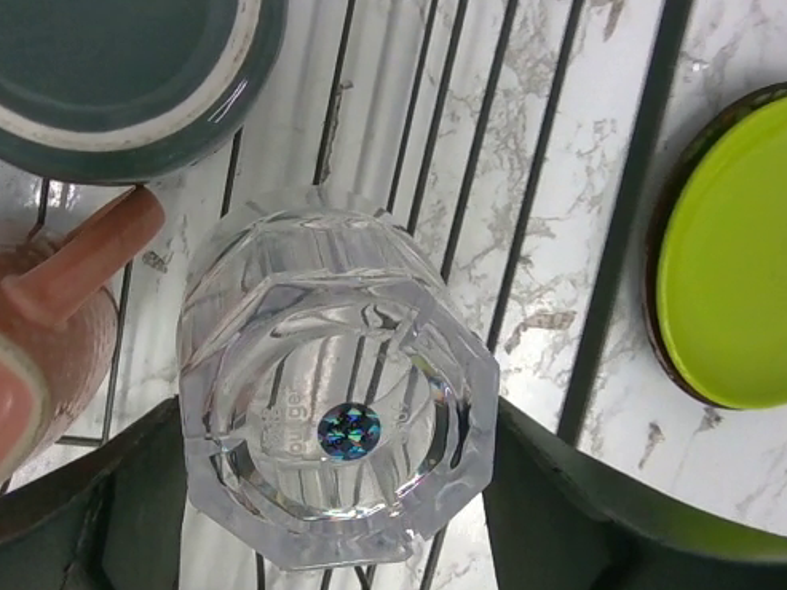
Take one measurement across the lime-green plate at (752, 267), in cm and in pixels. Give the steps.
True span ≈ 14.3 cm
Opposite edges: (751, 114), (751, 407)
Span in the image = 407 − 114 = 293 px
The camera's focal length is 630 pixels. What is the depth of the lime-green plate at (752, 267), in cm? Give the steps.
Distance = focal length × true span / span in the image = 630 × 14.3 / 293 = 30.7 cm
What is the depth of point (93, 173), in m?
0.132
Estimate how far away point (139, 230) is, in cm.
17.2
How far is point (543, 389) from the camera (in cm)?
30.8
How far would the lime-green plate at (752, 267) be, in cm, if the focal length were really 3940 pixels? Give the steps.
Distance = focal length × true span / span in the image = 3940 × 14.3 / 293 = 192.3 cm
